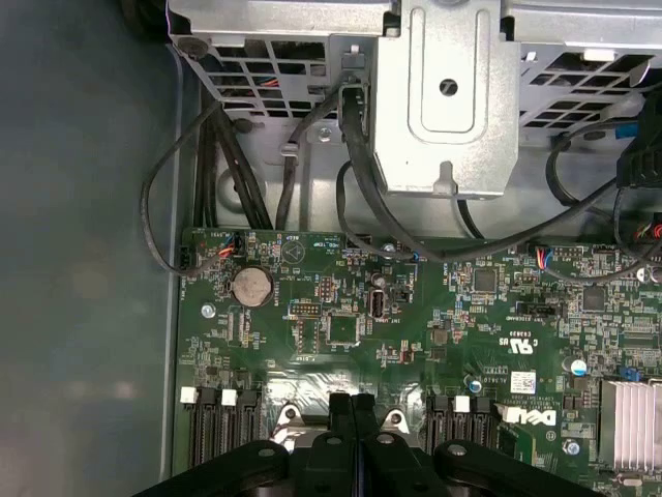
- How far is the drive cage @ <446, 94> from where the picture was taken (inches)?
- 5.4 inches
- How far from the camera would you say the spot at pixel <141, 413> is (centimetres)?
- 18.7 centimetres
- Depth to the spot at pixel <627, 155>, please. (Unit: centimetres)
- 16.8 centimetres
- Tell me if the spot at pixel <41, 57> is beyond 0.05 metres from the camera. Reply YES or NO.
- YES
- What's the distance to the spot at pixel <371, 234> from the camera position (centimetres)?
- 22.2 centimetres
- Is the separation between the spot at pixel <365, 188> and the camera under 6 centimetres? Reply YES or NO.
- NO
